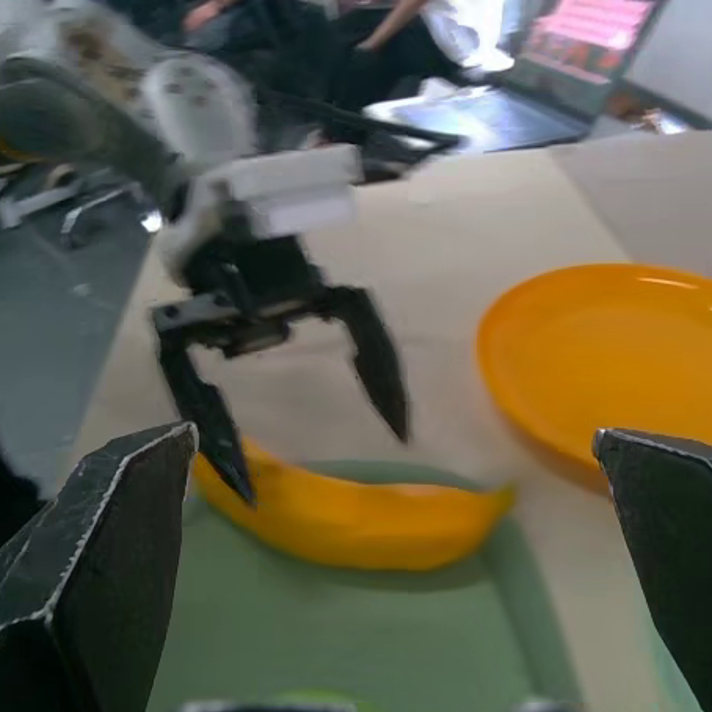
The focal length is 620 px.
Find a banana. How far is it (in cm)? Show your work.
Location: (328, 521)
Endpoints: (199, 488), (485, 537)
Size in the image = √((485 − 199)² + (537 − 488)²) = 290 px
Real size ≈ 13.7 cm
Distance from the camera = focal length × real size / size in the image = 620 × 13.7 / 290 = 29.3 cm
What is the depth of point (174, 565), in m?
0.09
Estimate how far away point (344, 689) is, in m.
0.24
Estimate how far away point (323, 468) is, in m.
0.32
